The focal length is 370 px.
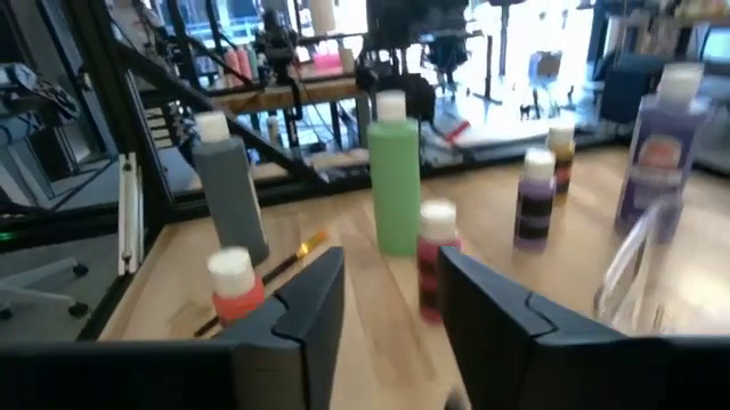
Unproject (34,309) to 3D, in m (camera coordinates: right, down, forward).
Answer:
(-1.392, 0.458, 1.562)

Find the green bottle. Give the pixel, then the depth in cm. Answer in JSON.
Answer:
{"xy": [392, 187], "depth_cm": 36.4}

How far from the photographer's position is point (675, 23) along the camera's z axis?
2.61m

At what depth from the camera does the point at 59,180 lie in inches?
120.20

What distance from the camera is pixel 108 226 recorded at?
50.1cm

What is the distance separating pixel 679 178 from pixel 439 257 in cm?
36.1

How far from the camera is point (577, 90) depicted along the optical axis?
3.63m

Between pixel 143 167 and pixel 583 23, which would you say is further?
pixel 583 23

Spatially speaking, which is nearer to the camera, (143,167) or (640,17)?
(143,167)

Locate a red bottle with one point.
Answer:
[437, 268]

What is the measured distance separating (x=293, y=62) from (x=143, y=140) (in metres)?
0.95

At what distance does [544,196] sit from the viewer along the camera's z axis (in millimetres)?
351

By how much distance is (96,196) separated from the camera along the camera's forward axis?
2682mm

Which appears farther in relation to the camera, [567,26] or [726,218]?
[567,26]

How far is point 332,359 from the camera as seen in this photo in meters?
0.09

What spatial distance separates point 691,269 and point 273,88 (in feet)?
4.41

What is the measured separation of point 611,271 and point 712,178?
1.452 ft

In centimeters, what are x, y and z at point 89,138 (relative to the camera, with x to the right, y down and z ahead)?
(-258.6, -60.1, 348.4)

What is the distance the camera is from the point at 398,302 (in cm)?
33.3
